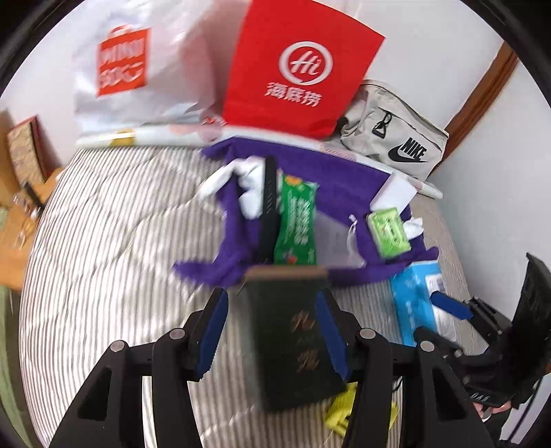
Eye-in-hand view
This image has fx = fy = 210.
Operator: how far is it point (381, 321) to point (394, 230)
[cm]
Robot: 13.8
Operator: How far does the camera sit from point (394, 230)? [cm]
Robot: 28.8
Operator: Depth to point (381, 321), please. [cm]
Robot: 25.4
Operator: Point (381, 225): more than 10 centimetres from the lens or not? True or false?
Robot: True
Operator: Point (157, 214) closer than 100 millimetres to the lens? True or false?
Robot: False
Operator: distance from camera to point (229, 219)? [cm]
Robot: 21.9
